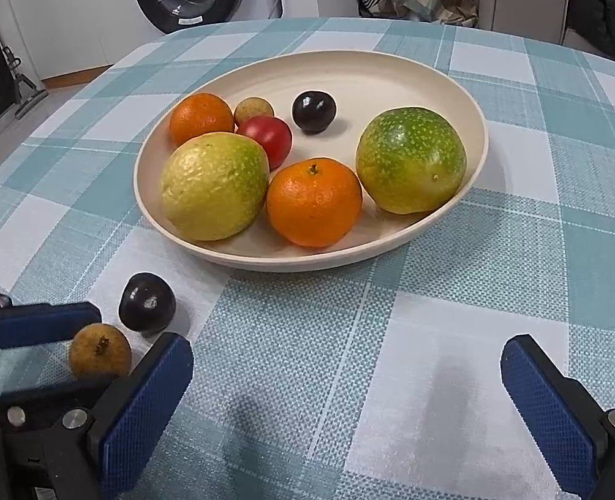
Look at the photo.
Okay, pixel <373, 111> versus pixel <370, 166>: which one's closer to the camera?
pixel <370, 166>
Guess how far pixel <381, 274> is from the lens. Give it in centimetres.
16.0 cm
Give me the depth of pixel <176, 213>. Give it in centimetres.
15.2 cm
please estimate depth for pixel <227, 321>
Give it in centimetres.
15.6 cm
